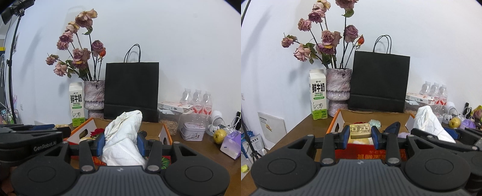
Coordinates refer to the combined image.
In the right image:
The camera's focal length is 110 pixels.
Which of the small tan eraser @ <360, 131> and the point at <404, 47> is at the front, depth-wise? the small tan eraser @ <360, 131>
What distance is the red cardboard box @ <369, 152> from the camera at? ~26.6 cm
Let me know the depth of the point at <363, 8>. ~47.5 cm
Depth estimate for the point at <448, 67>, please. ~50.8 cm
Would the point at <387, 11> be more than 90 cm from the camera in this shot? nope
